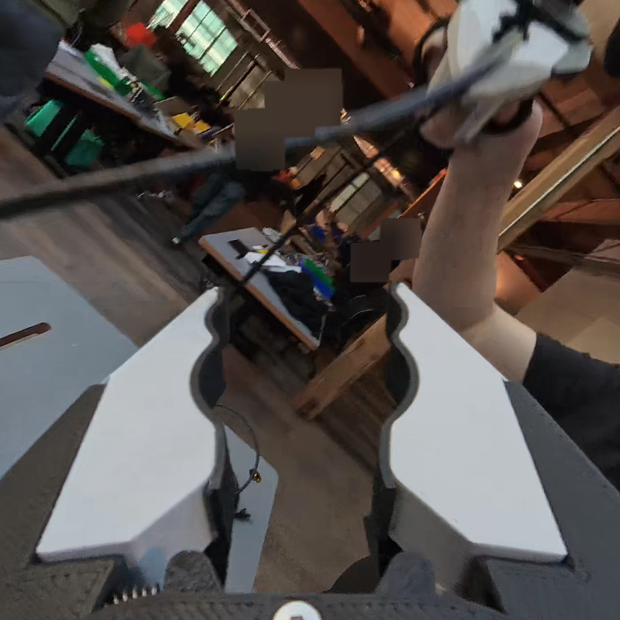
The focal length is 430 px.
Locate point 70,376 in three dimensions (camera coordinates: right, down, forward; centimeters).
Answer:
(-43.6, 12.4, 78.1)

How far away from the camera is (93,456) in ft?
0.247

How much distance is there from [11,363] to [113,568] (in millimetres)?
798

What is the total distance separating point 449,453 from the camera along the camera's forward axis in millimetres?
75

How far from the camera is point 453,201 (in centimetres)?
40.8

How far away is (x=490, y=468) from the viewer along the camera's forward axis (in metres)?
0.072

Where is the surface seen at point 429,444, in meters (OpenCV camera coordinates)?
(0.022, 0.025, 0.077)

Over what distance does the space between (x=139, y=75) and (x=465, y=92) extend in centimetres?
534.4

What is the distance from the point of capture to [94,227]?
3020 mm

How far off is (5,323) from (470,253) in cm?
77.7

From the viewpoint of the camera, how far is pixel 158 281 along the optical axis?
10.360ft

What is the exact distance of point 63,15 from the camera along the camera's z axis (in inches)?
69.39

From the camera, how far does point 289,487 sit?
96.24 inches

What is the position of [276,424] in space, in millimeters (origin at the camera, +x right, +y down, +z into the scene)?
(-223, 789, 2884)

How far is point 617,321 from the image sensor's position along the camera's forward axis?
4226mm

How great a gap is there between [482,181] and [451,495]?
36.1 centimetres
